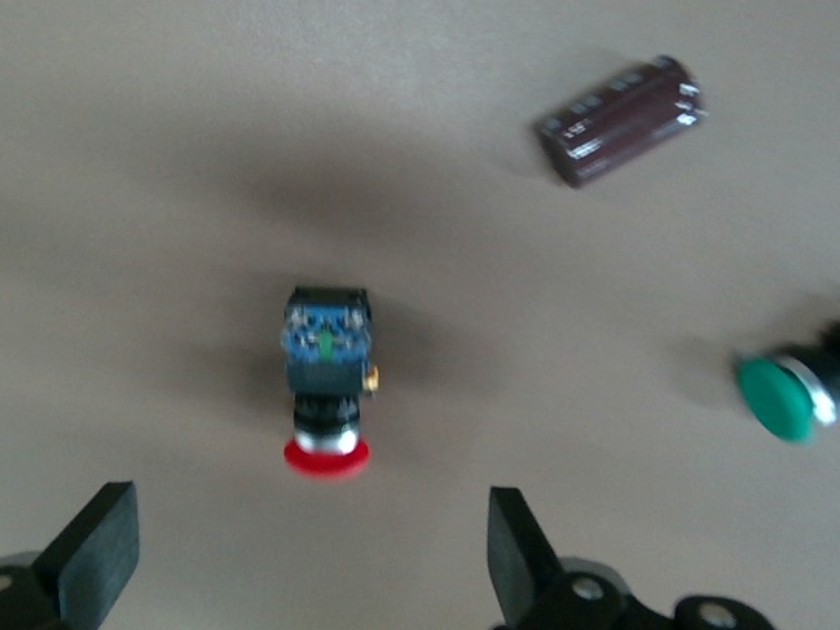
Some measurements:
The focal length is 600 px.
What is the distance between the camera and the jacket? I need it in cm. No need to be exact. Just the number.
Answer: can't see any jacket
Left or right of the claw is the green-capped button located at [785, 396]?
Answer: right
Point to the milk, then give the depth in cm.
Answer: not found
At which pixel can you see the red button, and how far away, in cm?
Answer: [326, 392], 25 cm
